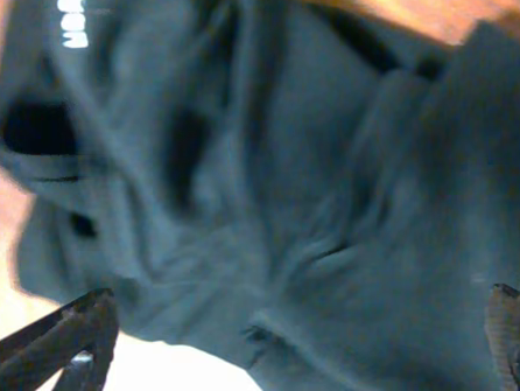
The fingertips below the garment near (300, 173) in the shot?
Yes.
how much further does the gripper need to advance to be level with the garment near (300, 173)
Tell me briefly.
Close to 0.062 metres.
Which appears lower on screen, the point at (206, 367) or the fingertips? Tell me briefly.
The point at (206, 367) is lower in the image.
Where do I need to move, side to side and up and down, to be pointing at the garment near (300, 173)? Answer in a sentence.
Slide 0.000 metres to the right and 0.012 metres up.
